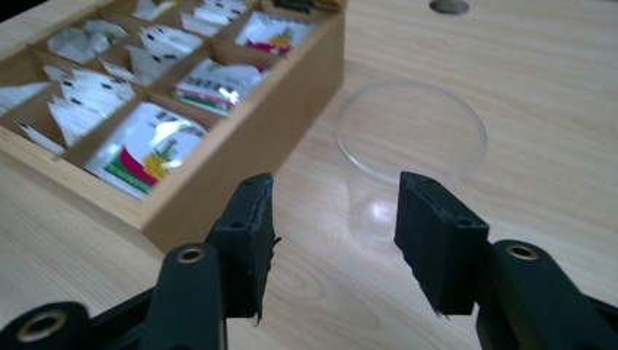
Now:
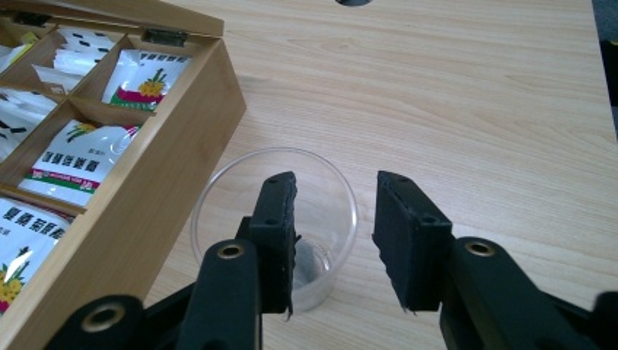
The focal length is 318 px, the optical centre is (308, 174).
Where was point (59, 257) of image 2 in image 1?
[204, 148]
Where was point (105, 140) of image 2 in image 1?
[239, 74]
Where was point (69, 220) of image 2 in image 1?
[206, 129]
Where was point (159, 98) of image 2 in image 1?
[286, 49]
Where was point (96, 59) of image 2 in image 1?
[229, 17]
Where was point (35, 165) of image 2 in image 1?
[178, 85]
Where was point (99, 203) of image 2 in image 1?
[238, 115]
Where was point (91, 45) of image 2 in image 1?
[224, 7]
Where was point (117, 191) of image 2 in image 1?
[253, 109]
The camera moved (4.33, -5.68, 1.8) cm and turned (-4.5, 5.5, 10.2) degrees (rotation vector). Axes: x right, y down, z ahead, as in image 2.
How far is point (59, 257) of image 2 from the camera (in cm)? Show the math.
Same point in image 1: (204, 148)
Lens distortion: small
Without the rotation = (204, 148) rotated by (4.5, -5.5, -10.2) degrees = (163, 144)
Shift in y = 144 - 257 = -113 px
Pixels from centre = 144 - 174 = -30 px
Depth = (focal length * move down - pixels from centre * move ahead) / shift = (318 * (-5.68) - (-30) * 1.8) / (-113) = (-1806.24 - (-54)) / (-113) = -1752.24 / (-113) = 15.5 cm
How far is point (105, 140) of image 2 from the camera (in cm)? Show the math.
Same point in image 1: (239, 74)
Lens distortion: small
Without the rotation = (239, 74) rotated by (4.5, -5.5, -10.2) degrees = (184, 60)
Shift in y = 60 - 140 = -80 px
Pixels from centre = 60 - 174 = -114 px
Depth = (focal length * move down - pixels from centre * move ahead) / shift = (318 * (-5.68) - (-114) * 1.8) / (-80) = (-1806.24 - (-205.2)) / (-80) = -1601.04 / (-80) = 20.0 cm
